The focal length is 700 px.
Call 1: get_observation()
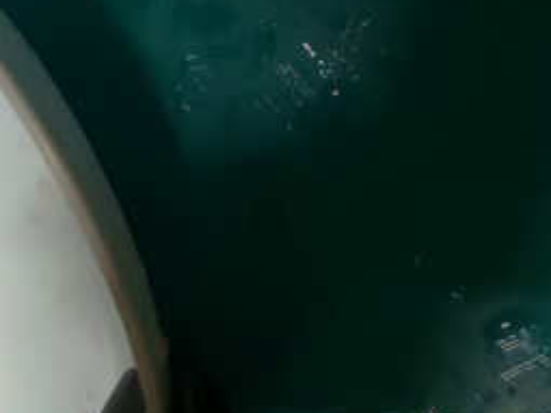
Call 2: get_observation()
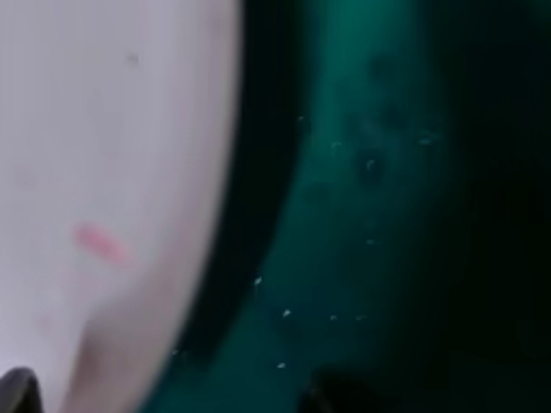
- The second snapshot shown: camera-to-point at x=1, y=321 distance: 4.1 inches.
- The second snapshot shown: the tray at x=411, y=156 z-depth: 3.4 inches.
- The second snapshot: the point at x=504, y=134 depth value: 3.3 inches.
